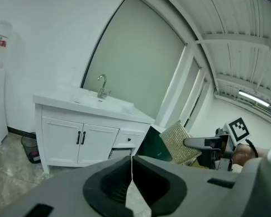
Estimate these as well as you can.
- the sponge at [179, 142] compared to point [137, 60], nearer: the sponge at [179, 142]
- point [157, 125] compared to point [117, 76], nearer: point [117, 76]
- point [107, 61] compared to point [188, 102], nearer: point [107, 61]
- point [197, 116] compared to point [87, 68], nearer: point [87, 68]
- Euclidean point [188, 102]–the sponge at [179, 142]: 2.73 m
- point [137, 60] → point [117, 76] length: 0.42 m
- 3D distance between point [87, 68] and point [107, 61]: 0.28 m
